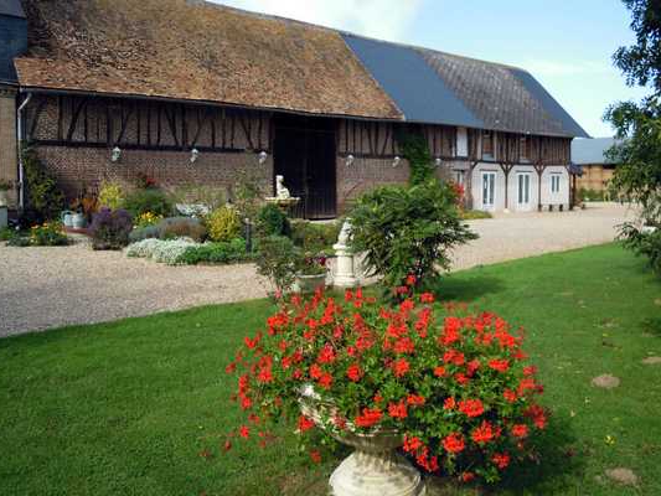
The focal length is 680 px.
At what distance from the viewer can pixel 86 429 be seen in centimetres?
475

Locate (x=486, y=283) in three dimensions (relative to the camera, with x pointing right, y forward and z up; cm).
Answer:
(237, 1034, -54)

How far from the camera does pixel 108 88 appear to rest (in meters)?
18.0

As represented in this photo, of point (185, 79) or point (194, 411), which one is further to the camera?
point (185, 79)

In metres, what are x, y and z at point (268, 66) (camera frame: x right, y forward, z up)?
(-2.08, 22.97, 6.09)

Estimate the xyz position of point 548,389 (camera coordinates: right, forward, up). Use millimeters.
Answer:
(1765, 5512, -1148)

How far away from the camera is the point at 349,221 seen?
28.2 feet

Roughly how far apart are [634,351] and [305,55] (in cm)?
2046

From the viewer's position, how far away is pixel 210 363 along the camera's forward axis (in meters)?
6.20

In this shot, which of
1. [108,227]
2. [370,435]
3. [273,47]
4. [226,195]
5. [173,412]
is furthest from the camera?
[273,47]

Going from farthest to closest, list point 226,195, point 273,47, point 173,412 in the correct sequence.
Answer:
1. point 273,47
2. point 226,195
3. point 173,412

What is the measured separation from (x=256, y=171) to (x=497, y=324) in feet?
59.7

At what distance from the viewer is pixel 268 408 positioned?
3667 millimetres

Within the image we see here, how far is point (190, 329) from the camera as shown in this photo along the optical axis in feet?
24.5

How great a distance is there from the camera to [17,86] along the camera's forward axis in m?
17.4

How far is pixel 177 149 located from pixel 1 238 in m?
5.91

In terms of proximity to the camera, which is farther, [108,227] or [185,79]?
[185,79]

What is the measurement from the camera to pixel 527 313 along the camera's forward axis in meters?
8.30

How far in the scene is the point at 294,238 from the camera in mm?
14269

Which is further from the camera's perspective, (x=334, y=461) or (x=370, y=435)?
(x=334, y=461)

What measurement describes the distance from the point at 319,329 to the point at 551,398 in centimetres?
251

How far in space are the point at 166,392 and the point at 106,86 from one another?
47.3 ft

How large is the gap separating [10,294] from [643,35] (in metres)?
8.65
